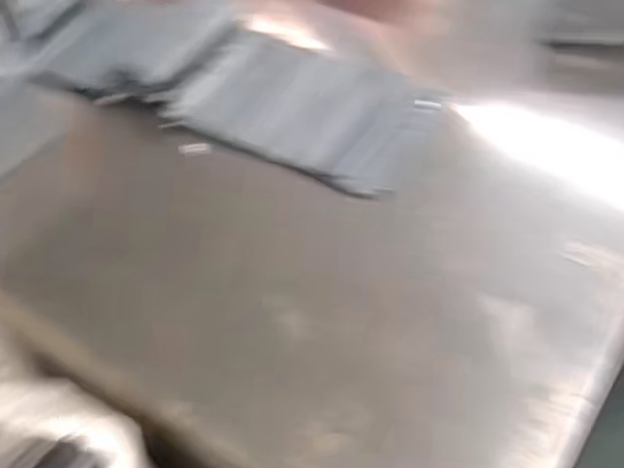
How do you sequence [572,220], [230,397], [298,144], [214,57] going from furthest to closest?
[214,57], [298,144], [572,220], [230,397]

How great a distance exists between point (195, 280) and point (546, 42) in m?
0.698

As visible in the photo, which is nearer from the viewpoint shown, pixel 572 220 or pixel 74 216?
pixel 572 220

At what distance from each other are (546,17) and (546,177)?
0.284 meters

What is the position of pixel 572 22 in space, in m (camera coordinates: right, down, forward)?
(0.411, -0.334, 1.049)

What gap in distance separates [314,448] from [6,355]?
0.612 m

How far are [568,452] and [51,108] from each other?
35.20 inches

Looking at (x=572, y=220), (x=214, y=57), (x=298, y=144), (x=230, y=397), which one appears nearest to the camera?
(x=230, y=397)

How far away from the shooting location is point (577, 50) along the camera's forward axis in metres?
1.053

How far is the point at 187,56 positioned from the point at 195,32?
75 mm

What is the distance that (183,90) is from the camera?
1114 millimetres

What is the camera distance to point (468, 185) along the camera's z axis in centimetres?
106.1

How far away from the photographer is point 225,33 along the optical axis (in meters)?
1.199

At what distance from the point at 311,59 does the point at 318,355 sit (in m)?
0.587

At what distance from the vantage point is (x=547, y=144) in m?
1.105

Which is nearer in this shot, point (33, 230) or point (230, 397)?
point (230, 397)

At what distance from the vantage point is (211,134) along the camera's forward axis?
1052 millimetres

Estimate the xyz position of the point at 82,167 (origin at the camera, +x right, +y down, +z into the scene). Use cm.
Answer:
(-37.7, -11.0, 109.2)

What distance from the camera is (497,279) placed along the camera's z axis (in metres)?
0.881

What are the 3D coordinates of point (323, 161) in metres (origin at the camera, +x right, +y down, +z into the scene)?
(0.018, -0.110, 1.007)

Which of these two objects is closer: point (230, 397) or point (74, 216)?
point (230, 397)

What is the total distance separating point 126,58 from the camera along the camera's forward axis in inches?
44.69

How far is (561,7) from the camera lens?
1069 millimetres
